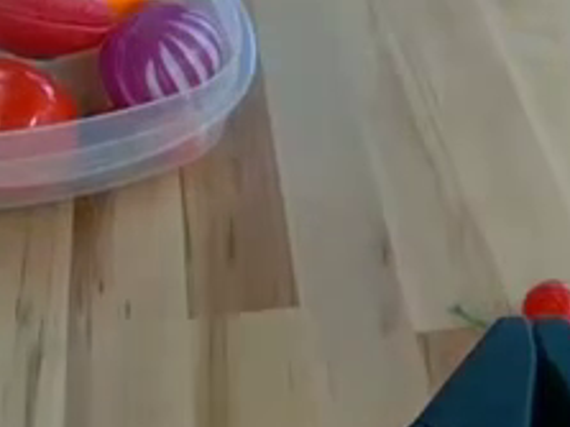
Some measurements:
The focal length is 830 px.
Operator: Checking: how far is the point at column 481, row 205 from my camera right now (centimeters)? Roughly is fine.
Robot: 39 cm.
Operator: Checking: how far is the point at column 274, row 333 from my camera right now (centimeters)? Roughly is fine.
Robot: 34 cm.
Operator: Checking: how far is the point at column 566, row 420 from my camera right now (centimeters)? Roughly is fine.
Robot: 8 cm.
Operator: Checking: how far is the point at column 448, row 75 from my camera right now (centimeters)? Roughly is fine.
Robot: 46 cm.
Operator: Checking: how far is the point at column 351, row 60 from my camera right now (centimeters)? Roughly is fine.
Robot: 46 cm.
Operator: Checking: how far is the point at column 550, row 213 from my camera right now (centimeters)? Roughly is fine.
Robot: 39 cm.
